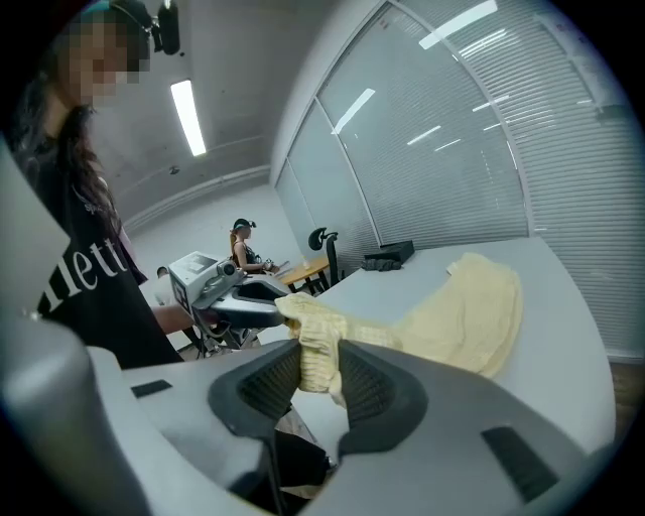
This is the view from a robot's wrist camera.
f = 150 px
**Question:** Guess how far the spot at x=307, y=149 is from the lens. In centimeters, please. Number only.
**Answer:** 155.5

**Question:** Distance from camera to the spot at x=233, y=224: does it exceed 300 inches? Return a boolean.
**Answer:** false

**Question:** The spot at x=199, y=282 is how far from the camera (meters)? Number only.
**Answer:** 0.178

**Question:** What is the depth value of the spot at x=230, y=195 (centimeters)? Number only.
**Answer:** 271.7

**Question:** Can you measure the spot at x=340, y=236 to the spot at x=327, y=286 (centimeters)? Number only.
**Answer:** 62.1

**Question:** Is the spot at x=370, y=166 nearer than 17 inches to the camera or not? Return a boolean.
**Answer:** false

